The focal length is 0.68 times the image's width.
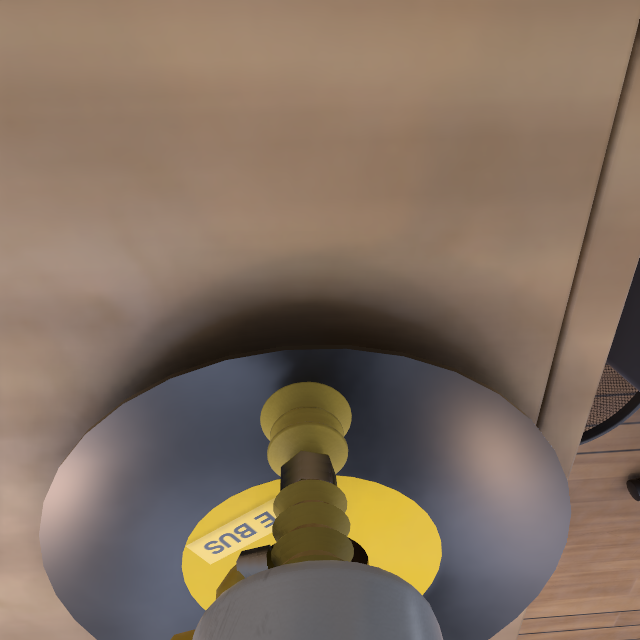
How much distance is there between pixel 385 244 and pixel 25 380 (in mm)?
114

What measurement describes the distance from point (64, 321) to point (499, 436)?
12.8 cm

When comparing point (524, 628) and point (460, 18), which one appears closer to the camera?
point (460, 18)

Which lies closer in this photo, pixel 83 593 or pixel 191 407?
pixel 191 407

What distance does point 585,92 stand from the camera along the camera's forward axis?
10.6 centimetres

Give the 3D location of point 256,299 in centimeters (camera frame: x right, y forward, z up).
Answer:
(-1.8, 12.5, 0.6)

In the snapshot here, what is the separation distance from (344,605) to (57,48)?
0.119m

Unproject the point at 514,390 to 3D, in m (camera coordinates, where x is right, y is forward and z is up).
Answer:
(0.064, 0.146, -0.023)

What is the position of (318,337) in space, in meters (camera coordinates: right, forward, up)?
(0.000, 0.132, -0.005)

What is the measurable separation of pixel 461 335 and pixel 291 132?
76 millimetres

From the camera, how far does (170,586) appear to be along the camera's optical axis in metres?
0.152

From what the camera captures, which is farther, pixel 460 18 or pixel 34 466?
pixel 34 466

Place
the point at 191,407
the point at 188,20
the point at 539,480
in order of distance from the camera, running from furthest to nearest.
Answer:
the point at 539,480
the point at 191,407
the point at 188,20

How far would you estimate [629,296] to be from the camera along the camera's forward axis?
22.7 cm

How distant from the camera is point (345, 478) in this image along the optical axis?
133mm

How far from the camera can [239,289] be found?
12.4 cm

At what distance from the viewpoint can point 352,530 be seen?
0.471 feet

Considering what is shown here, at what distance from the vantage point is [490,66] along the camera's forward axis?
10.2 centimetres

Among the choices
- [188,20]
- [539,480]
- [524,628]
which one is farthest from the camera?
[524,628]

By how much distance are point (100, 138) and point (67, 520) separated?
11.0cm

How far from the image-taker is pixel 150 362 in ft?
0.436

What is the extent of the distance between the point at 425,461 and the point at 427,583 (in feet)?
0.197

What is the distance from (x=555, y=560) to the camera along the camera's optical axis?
0.157 meters
